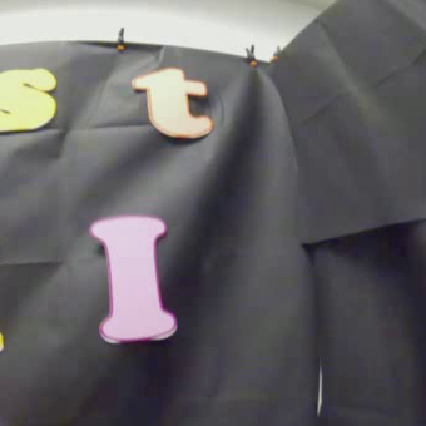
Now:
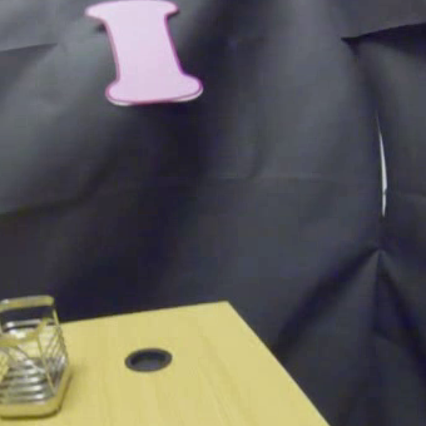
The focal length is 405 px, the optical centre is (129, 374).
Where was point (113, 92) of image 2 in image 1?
[106, 328]
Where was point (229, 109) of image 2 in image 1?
[198, 335]
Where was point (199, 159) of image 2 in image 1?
[170, 384]
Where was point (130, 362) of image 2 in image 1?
out of view
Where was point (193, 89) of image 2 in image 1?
[169, 327]
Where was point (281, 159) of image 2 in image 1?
[235, 385]
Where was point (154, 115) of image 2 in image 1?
[137, 347]
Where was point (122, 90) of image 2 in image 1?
[113, 327]
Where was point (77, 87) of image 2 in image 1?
[77, 315]
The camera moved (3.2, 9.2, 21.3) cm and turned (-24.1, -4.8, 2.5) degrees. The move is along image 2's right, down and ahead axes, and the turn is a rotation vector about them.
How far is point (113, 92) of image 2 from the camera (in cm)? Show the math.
Match in image 1: (106, 328)
Lens distortion: too large to triangulate
Depth ≈ 51.2 cm
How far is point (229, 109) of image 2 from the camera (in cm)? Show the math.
Match in image 1: (198, 335)
Lens distortion: too large to triangulate
Depth ≈ 54.0 cm
